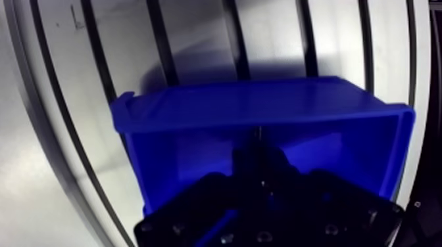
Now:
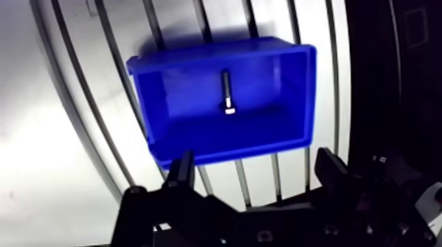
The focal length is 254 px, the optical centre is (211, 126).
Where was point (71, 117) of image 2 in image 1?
[53, 160]
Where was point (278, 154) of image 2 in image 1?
hidden
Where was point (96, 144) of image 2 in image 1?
[86, 195]
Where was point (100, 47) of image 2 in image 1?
[88, 72]
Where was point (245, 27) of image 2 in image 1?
[301, 60]
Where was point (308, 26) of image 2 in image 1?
[385, 65]
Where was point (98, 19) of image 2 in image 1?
[85, 32]
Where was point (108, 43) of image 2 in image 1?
[98, 67]
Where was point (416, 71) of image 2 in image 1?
out of view
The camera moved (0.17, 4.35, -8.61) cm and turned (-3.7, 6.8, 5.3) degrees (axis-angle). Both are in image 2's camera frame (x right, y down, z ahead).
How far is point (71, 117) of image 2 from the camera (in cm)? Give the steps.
Same point in image 1: (53, 160)
Lens distortion: too large to triangulate
Estimated depth: about 26.7 cm
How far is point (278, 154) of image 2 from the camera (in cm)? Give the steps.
Same point in image 1: hidden, so can't triangulate
Estimated depth: about 33.5 cm
